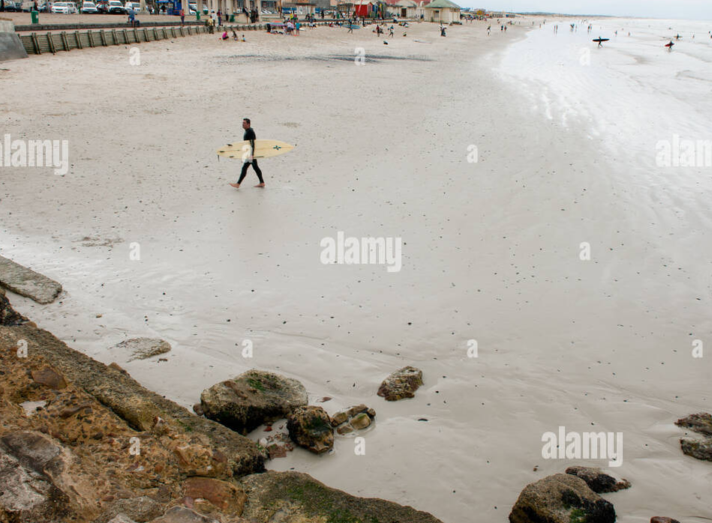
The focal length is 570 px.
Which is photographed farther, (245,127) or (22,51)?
(22,51)

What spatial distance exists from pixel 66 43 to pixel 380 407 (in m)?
33.2

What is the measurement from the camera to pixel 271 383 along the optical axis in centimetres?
597

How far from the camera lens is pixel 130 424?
4702 millimetres

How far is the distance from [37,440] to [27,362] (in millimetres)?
1520

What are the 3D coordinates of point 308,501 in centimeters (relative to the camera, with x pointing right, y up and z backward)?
(-33, -169, -392)

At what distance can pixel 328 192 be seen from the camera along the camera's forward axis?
12.3m

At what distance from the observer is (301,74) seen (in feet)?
94.1

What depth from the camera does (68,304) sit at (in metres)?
7.66

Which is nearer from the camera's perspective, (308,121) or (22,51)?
(308,121)

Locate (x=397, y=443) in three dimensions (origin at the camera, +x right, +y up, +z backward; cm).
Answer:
(40, -176, -542)

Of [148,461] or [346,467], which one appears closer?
[148,461]

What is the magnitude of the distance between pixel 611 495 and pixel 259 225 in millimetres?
7416

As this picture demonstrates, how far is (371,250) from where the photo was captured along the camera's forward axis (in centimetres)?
950

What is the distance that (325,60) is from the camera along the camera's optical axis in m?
35.9

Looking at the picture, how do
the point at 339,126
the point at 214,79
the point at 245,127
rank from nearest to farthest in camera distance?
the point at 245,127 → the point at 339,126 → the point at 214,79

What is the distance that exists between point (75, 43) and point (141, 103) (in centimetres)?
1610

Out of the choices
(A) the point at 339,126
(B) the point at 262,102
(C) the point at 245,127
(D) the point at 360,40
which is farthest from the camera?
(D) the point at 360,40

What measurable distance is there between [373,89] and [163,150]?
41.6 ft

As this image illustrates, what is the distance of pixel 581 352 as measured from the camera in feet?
22.7

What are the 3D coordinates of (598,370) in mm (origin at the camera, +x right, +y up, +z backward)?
(2835, -1280, -6589)

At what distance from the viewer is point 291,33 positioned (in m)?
54.1

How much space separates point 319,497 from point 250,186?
9.36 meters
